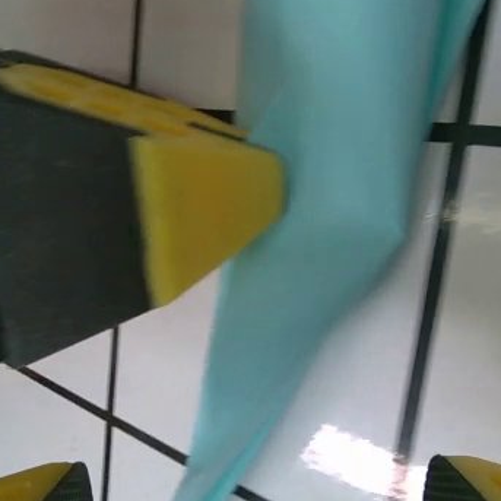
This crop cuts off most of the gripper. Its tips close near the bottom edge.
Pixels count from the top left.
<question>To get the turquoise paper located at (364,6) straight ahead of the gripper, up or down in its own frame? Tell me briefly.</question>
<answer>Move the gripper up.</answer>
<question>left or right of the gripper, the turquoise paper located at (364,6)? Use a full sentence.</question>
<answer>Relative to my fingers, the turquoise paper located at (364,6) is on my right.</answer>
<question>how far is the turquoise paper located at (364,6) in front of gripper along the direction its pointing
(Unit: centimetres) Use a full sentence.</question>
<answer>In the gripper's forward direction, the gap from the tips to the turquoise paper located at (364,6) measures 6.2 centimetres.</answer>
